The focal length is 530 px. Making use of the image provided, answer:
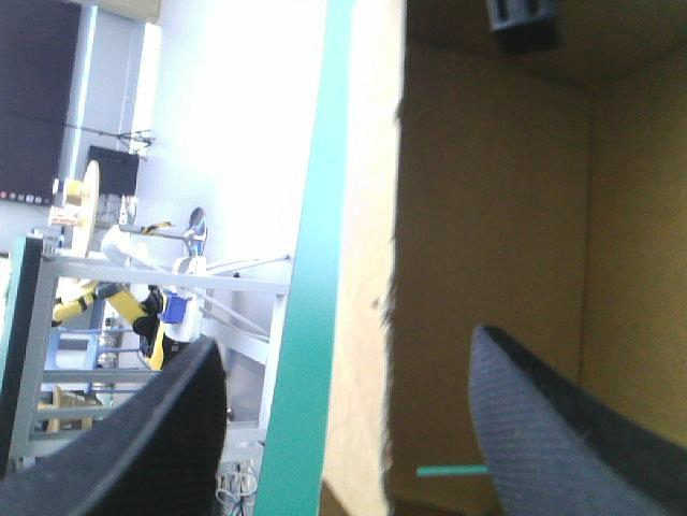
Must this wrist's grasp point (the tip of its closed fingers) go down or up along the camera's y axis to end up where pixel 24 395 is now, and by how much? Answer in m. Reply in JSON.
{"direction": "down", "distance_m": 0.534}

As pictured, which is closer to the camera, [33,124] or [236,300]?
[236,300]

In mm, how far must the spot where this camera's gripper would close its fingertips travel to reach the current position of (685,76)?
279

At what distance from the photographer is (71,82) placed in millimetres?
5423

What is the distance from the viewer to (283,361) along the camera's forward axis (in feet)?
2.472

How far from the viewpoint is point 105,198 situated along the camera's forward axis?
17.485 ft

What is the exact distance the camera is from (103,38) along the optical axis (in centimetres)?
576.8

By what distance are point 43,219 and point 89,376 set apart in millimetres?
2592

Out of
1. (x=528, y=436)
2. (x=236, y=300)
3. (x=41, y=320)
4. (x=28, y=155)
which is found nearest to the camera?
(x=528, y=436)

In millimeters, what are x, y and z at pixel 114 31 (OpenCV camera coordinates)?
(-2453, -2181, 5849)

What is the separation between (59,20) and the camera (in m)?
5.412

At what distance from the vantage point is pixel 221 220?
392.8 cm

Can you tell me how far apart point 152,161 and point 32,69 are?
137.9cm

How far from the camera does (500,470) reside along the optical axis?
0.101m

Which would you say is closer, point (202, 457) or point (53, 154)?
point (202, 457)

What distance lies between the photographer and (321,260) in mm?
701

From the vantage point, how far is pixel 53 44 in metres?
5.345

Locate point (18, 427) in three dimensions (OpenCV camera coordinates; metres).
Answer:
(-1.095, 0.670, 1.834)

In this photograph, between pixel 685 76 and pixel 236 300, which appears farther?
pixel 236 300

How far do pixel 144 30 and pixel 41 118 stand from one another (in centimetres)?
163.6

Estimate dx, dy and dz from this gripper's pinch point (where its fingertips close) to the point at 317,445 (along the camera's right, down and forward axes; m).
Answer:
(-0.028, 0.226, 0.523)

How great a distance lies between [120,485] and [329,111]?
69.4cm

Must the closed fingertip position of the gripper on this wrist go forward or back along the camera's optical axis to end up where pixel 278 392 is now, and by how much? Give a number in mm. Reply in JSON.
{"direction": "forward", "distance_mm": 632}

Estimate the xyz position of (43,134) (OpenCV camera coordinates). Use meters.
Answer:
(-2.833, -0.926, 5.137)

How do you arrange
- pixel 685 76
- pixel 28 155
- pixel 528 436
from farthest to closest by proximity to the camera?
pixel 28 155 → pixel 685 76 → pixel 528 436

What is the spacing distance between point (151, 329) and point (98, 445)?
4.340 meters

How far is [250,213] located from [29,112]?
9.984ft
